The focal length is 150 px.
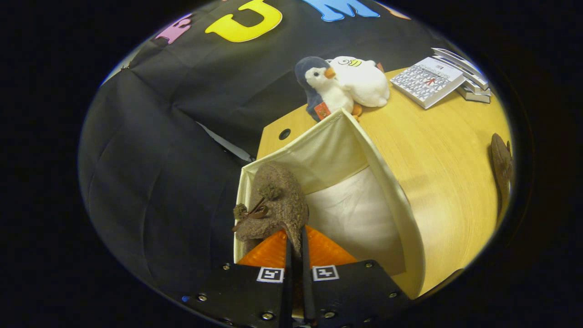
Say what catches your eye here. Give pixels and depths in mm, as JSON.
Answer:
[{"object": "white plush toy", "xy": [364, 82], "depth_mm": 269}]

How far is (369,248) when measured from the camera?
0.685ft

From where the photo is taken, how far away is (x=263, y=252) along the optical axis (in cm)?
9.5

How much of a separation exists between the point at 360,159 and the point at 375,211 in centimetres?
11.4

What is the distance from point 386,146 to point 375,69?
243 mm

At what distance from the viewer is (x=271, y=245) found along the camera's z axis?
0.106m

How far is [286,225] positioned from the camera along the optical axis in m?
0.127

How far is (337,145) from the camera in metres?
0.202

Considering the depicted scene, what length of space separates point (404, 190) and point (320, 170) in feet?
0.552

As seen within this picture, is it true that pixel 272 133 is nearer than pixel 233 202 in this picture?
Yes

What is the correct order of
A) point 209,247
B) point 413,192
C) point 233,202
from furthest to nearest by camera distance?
1. point 233,202
2. point 209,247
3. point 413,192

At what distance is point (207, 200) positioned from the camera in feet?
2.099

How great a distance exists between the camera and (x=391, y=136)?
28.4 centimetres

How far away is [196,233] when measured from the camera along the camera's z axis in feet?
1.731

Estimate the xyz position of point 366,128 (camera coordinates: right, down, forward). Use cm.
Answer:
(17.9, -11.9, 33.6)

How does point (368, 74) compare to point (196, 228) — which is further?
point (196, 228)

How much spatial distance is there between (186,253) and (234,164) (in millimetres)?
633

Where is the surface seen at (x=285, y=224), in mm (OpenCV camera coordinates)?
(-9, 57, 127)
